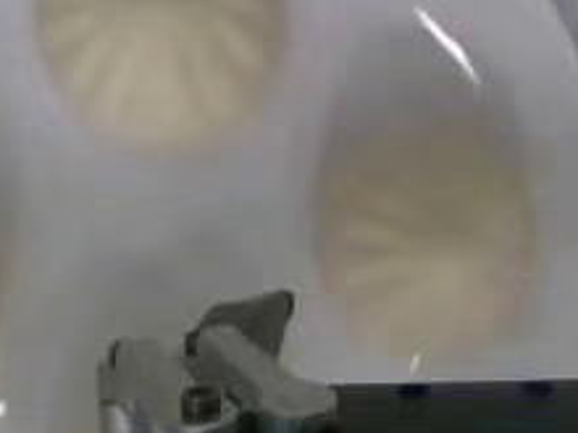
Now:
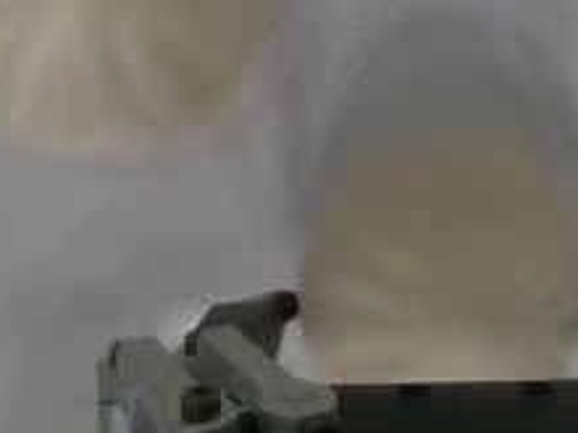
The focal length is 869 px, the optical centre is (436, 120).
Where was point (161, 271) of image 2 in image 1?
[204, 244]
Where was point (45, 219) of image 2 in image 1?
[114, 204]
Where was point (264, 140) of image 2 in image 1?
[281, 138]
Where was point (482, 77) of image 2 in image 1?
[444, 85]
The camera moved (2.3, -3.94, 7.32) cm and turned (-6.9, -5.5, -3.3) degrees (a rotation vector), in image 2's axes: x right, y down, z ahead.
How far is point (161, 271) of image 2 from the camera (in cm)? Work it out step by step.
In image 1: (204, 244)
Lens distortion: small
Corrected for the turn = (204, 244) rotated by (6.9, 5.5, 3.3) degrees = (290, 126)
Parallax in y = 126 - 271 = -145 px
Pixels from centre = 126 - 120 = 6 px
Depth = (focal length * move down - pixels from centre * move ahead) / parallax = (869 * (-3.94) - 6 * 7.32) / (-145) = (-3423.86 - 43.92) / (-145) = -3467.78 / (-145) = 23.9 cm
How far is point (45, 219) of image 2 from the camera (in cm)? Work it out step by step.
In image 1: (114, 204)
Lens distortion: small
Corrected for the turn = (114, 204) rotated by (6.9, 5.5, 3.3) degrees = (206, 82)
Parallax in x = 206 - 45 = 161 px
Pixels from centre = 206 - 436 = -230 px
Depth = (focal length * move right - pixels from centre * move ahead) / parallax = (869 * 2.3 - (-230) * 7.32) / 161 = (1998.7 - (-1683.6)) / 161 = 3682.3 / 161 = 22.9 cm
